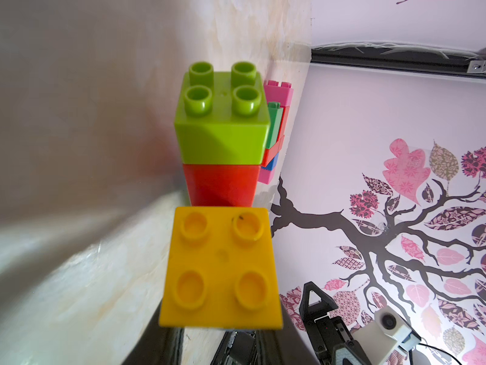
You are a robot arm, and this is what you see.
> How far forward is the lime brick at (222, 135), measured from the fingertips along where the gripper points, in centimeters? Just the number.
0.7
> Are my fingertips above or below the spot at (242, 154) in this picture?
below
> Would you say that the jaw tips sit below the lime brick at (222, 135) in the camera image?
yes
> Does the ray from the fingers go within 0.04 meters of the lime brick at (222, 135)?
no
